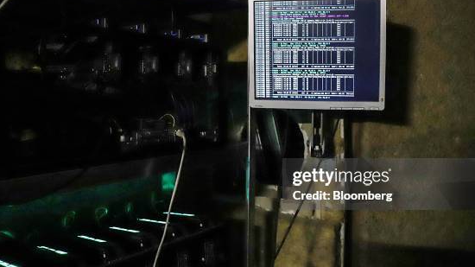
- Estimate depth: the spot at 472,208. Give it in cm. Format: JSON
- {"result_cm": 232}
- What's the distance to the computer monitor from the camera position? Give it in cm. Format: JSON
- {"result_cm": 205}
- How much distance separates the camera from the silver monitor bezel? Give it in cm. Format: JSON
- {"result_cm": 205}
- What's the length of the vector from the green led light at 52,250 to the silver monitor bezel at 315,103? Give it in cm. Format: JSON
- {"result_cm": 85}
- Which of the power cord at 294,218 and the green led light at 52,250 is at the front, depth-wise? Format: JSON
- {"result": "green led light"}
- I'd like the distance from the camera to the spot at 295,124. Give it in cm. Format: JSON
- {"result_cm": 232}
